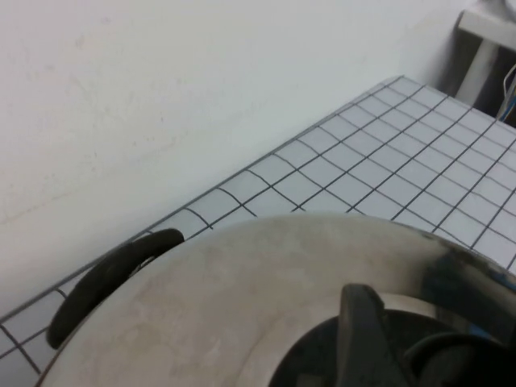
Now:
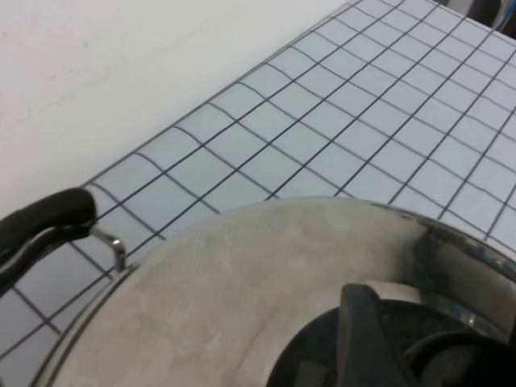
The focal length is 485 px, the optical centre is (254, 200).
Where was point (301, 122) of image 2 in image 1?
[327, 190]
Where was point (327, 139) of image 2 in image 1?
[349, 206]
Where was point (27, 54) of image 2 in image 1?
[119, 124]
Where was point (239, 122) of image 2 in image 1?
[273, 187]
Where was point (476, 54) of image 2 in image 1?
[481, 140]
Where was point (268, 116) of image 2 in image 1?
[298, 183]
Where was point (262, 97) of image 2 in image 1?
[293, 167]
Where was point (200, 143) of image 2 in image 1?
[239, 203]
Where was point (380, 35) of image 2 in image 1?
[396, 121]
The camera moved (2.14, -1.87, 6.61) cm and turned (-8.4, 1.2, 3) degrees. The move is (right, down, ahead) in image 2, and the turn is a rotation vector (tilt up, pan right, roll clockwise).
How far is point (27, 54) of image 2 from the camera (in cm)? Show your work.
Match in image 1: (119, 124)
Lens distortion: small
Corrected for the turn = (119, 124) rotated by (8.4, -1.2, -3) degrees = (97, 56)
Shift in x = 97 − 27 = 70 px
Pixels from centre = 97 − 254 = -157 px
Depth = (focal length × move right − pixels from centre × move ahead) / shift = (485 × 2.14 − (-157) × 6.61) / 70 = (1037.9 − (-1037.77)) / 70 = 2075.67 / 70 = 29.7 cm
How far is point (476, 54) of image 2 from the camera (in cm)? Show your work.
Match in image 1: (481, 140)
Lens distortion: small
Corrected for the turn = (481, 140) rotated by (8.4, -1.2, -3) degrees = (470, 55)
Shift in x = 470 − 476 = -6 px, too small to triangulate
Depth by eye ≈ 60.7 cm
